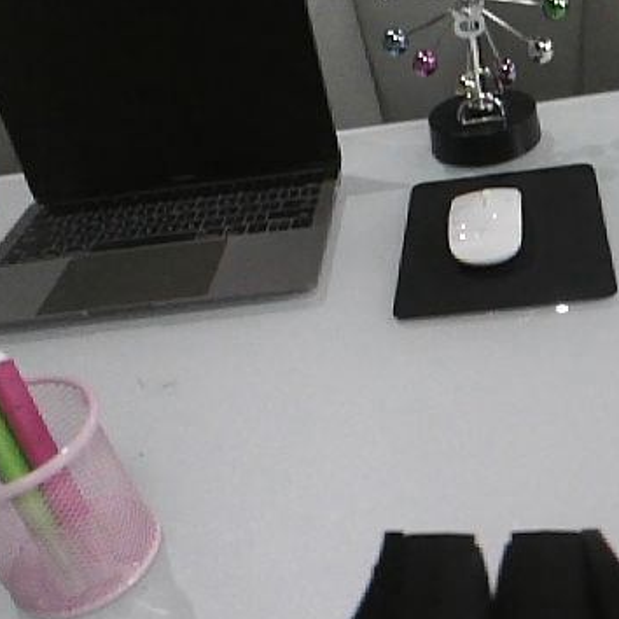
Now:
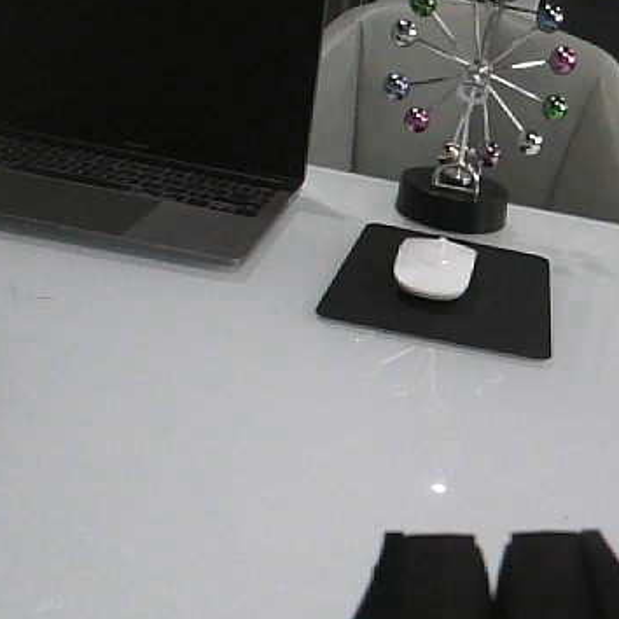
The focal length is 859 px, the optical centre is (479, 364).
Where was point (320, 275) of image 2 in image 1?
[387, 270]
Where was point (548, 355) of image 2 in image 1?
[614, 288]
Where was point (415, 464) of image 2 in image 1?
[521, 456]
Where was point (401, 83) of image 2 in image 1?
[398, 37]
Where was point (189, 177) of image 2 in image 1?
[241, 198]
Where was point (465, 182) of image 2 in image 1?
[491, 109]
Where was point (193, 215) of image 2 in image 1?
[258, 245]
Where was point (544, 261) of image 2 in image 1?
[588, 168]
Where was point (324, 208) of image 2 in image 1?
[369, 183]
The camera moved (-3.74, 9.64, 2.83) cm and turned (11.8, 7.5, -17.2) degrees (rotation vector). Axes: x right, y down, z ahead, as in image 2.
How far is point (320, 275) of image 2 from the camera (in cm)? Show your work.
Match in image 1: (387, 270)
Lens distortion: small
With the camera's turn undone = (387, 270) rotated by (-11.8, -7.5, 17.2) degrees = (279, 404)
Disparity in y = 404 - 275 = 129 px
Pixels from centre = 404 - 364 = 40 px
Depth = (focal length × move down - pixels from centre × move ahead) / disparity = (859 × 9.64 - 40 × 2.83) / 129 = (8280.76 - 113.2) / 129 = 8167.56 / 129 = 63.3 cm
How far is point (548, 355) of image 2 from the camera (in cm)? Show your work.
Match in image 1: (614, 288)
Lens distortion: small
With the camera's turn undone = (614, 288) rotated by (-11.8, -7.5, 17.2) degrees = (492, 489)
Disparity in y = 489 - 355 = 134 px
Pixels from centre = 489 - 364 = 125 px
Depth = (focal length × move down - pixels from centre × move ahead) / disparity = (859 × 9.64 - 125 × 2.83) / 134 = (8280.76 - 353.75) / 134 = 7927.01 / 134 = 59.2 cm
